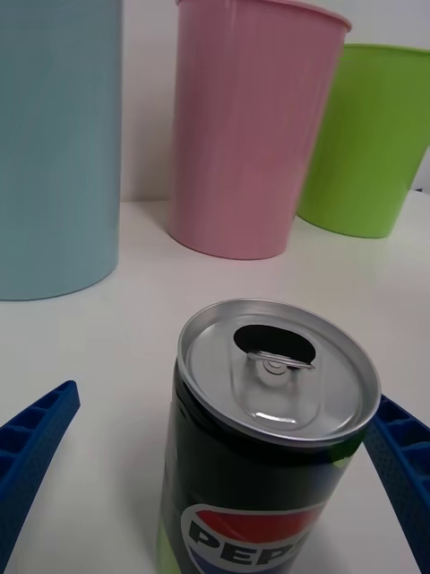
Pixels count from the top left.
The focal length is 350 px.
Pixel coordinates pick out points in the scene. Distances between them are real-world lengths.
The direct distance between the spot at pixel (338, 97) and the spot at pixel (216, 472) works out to 18.9 inches.
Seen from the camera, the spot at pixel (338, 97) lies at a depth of 17.2 inches.
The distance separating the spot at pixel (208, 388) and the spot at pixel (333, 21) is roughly 12.9 inches.
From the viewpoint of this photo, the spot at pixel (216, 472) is 3.2 inches away.
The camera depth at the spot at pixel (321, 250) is 17.2 inches.
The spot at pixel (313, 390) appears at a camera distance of 3.4 inches.
